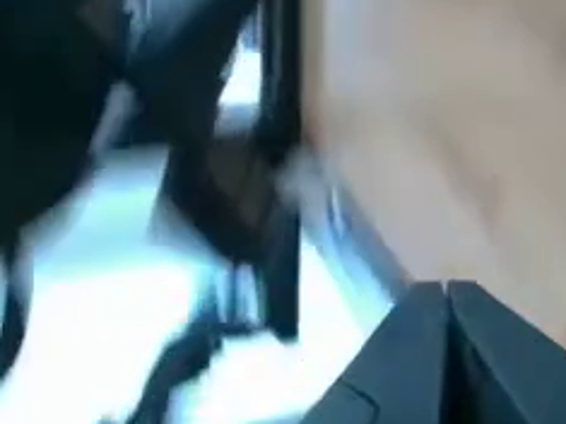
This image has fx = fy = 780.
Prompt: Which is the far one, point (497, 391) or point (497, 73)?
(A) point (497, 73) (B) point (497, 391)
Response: A

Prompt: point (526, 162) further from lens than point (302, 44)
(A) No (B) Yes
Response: A

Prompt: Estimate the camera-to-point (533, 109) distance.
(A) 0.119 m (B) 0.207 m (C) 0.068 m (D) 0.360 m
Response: D

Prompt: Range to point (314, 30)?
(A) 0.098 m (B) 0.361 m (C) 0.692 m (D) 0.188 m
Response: C

